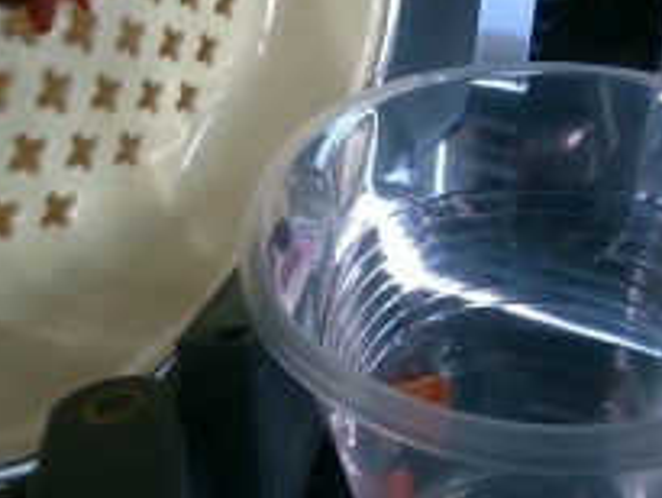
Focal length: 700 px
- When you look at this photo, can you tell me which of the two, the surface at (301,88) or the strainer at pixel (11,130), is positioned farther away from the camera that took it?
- the surface at (301,88)
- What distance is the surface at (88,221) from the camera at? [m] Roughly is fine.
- 0.14 m
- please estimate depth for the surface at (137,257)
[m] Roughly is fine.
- 0.14 m
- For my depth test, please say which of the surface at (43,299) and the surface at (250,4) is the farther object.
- the surface at (250,4)
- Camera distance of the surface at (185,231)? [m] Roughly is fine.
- 0.15 m
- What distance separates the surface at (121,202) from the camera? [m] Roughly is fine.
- 0.14 m
